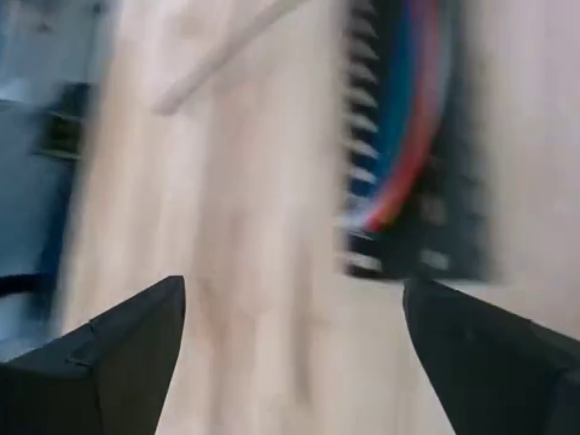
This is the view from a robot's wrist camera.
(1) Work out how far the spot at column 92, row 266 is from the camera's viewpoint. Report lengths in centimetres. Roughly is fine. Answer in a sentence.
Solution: The camera sees the spot at column 92, row 266 at a depth of 39 cm.
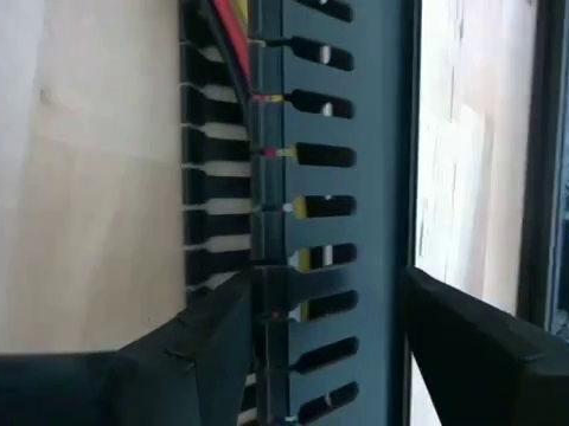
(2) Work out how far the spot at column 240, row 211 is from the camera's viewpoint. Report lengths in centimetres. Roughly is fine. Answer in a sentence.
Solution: The camera sees the spot at column 240, row 211 at a depth of 14 cm.
